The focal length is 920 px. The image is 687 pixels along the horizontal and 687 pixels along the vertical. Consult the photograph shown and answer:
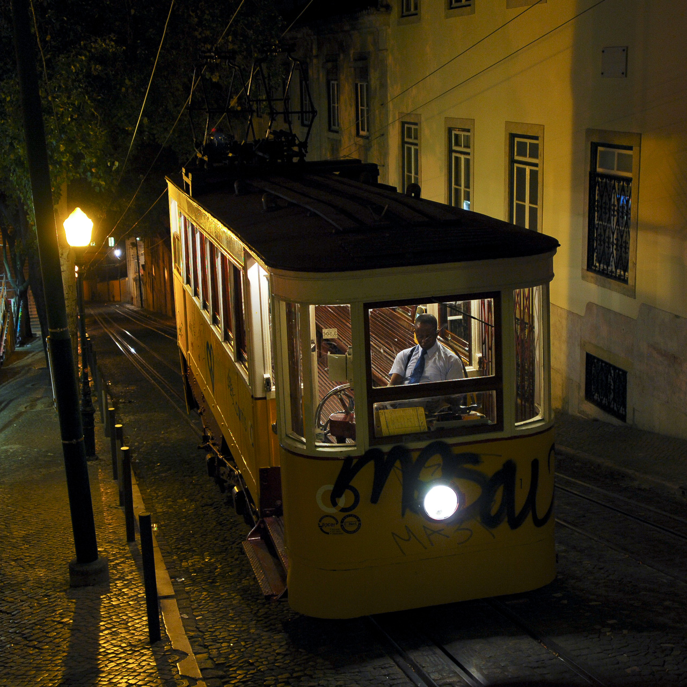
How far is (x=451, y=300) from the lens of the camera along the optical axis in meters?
5.36

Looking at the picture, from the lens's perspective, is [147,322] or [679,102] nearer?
[679,102]

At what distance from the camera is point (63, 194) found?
58.1ft

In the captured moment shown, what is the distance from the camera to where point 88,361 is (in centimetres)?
1531

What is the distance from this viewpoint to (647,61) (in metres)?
9.59

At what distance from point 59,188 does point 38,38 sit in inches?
102

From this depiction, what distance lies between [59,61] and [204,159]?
8123 mm

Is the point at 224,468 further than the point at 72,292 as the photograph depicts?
No

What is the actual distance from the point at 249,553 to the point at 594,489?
3.49 m

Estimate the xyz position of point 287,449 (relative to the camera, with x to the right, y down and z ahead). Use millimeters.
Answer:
(-336, 634, 5508)

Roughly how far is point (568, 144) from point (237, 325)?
6.19 meters

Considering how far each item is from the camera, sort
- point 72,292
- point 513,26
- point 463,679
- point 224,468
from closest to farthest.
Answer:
point 463,679
point 224,468
point 513,26
point 72,292

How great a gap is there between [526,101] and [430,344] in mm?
7838

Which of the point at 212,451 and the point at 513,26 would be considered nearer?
the point at 212,451

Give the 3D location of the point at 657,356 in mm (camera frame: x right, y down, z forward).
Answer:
(3325, 139, 9758)

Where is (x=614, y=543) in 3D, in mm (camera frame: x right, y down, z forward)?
(2056, 1518, 6992)

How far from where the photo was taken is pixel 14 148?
16266 mm

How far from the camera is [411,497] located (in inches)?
214

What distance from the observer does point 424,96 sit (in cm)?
1634

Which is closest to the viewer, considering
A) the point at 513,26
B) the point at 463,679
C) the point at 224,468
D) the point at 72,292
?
the point at 463,679

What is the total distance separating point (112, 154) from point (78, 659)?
15279mm

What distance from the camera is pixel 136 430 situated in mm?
13125

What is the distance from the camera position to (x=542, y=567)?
5750mm
